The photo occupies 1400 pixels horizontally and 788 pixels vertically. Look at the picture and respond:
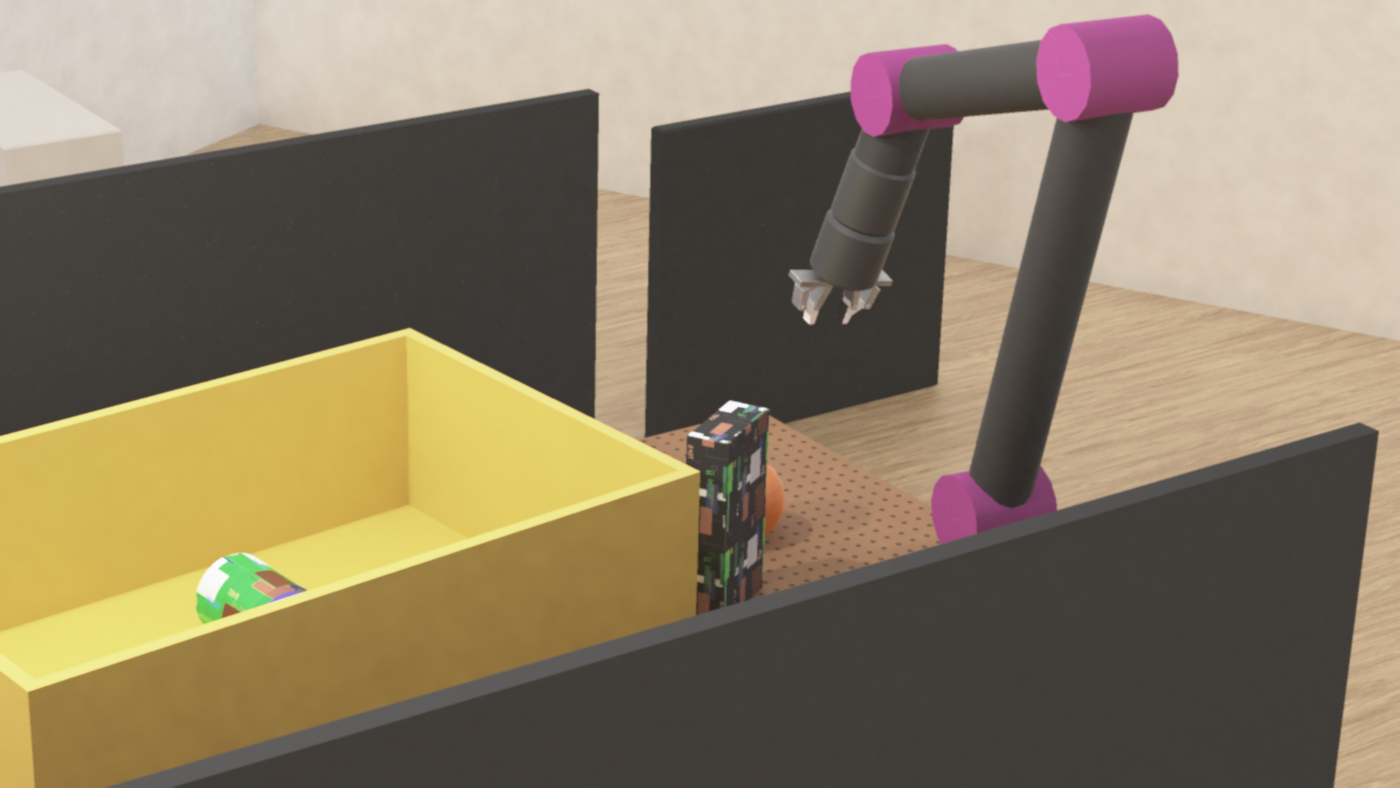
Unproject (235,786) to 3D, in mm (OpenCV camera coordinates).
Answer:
(-272, 229, 1667)

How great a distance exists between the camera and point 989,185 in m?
5.763

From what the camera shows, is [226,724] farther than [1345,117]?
No

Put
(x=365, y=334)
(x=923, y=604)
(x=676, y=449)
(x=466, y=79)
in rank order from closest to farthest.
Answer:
1. (x=923, y=604)
2. (x=676, y=449)
3. (x=365, y=334)
4. (x=466, y=79)

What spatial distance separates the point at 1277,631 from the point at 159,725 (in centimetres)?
84.5

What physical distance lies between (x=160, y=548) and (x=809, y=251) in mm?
2574

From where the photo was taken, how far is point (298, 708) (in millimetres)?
2088

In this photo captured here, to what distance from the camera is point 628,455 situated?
2.340 m

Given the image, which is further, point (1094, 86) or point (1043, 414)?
point (1043, 414)

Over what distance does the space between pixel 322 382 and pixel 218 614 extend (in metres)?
0.275

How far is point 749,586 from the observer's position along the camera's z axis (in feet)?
8.042

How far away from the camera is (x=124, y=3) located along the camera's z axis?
6.040 metres

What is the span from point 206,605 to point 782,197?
261.2cm

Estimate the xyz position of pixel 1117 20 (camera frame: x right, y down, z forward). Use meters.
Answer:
(0.310, -0.277, 2.115)

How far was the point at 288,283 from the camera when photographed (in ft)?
9.400

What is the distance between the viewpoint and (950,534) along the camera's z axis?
2361 mm

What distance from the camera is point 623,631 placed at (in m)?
2.290
